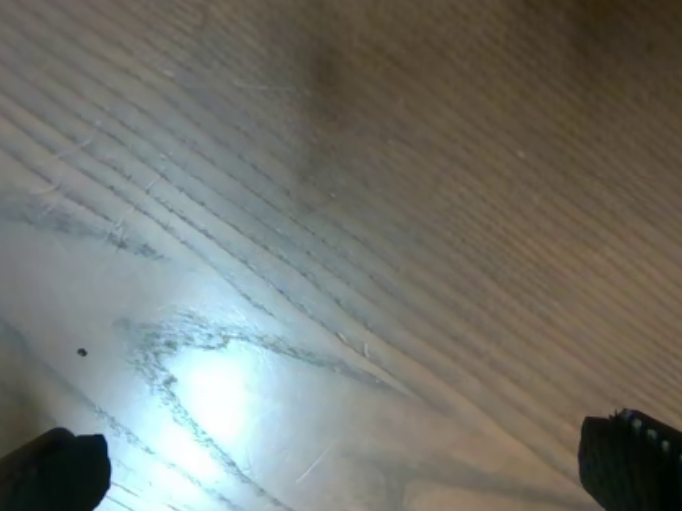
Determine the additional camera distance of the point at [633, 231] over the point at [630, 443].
10.4 cm
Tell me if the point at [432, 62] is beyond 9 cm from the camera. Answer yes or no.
yes
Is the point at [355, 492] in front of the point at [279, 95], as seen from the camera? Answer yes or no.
no
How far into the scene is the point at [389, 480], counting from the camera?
22.0 cm
